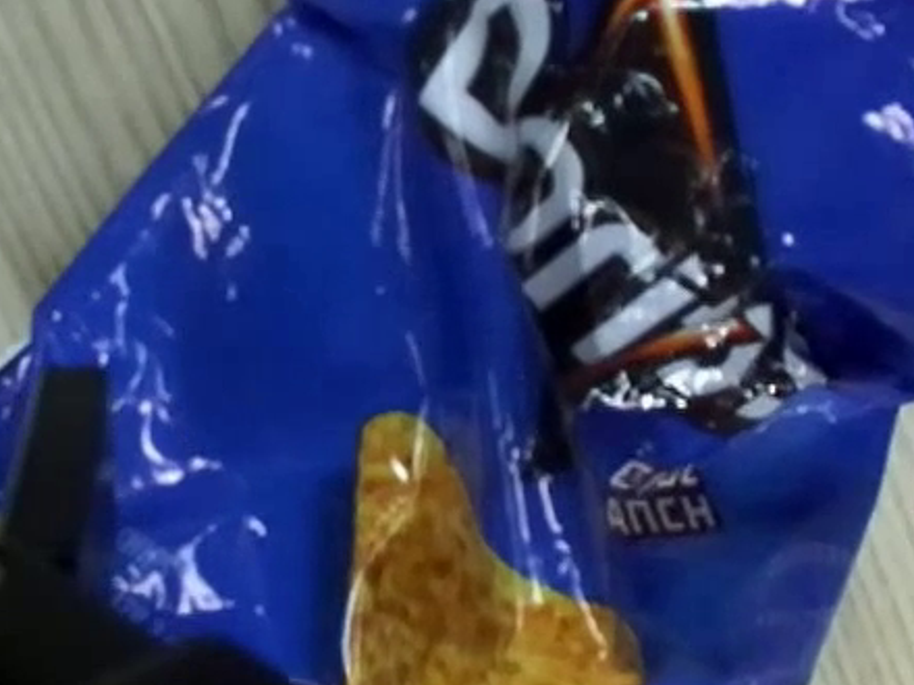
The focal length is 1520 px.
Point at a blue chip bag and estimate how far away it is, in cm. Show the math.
Location: (642, 156)
Endpoints: (256, 41), (881, 474)
Apparent size = √((881 - 256)² + (474 - 41)²) = 760 px
Actual size ≈ 8.6 cm
Depth = focal length × actual size / apparent size = 1520 × 8.6 / 760 = 17.2 cm
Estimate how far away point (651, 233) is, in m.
0.161
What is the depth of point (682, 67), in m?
0.156
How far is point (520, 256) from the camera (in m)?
0.164
